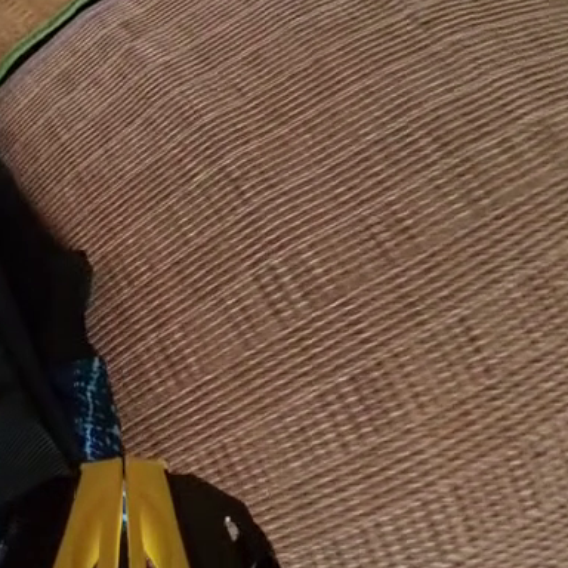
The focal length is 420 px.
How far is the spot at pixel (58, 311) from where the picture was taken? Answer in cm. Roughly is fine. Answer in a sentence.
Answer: Measured from the camera, the spot at pixel (58, 311) is 19 cm away.
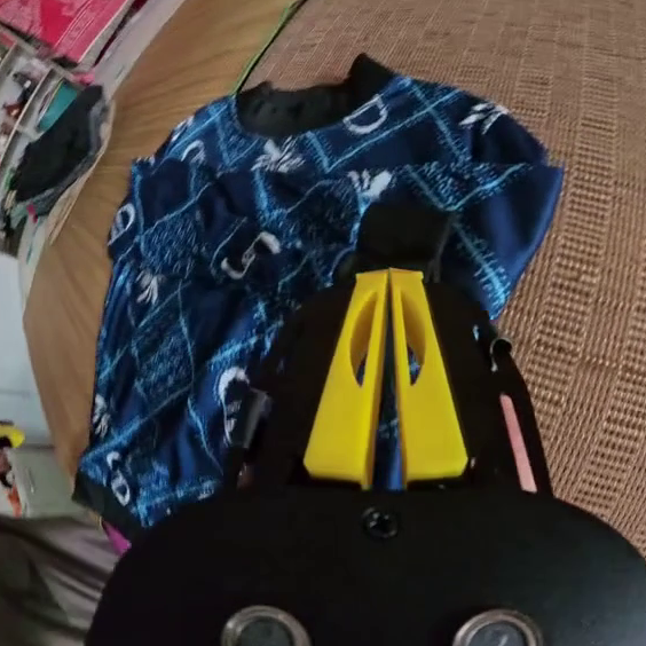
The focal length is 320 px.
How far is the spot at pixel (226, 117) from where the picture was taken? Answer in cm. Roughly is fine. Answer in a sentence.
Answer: Measured from the camera, the spot at pixel (226, 117) is 35 cm away.
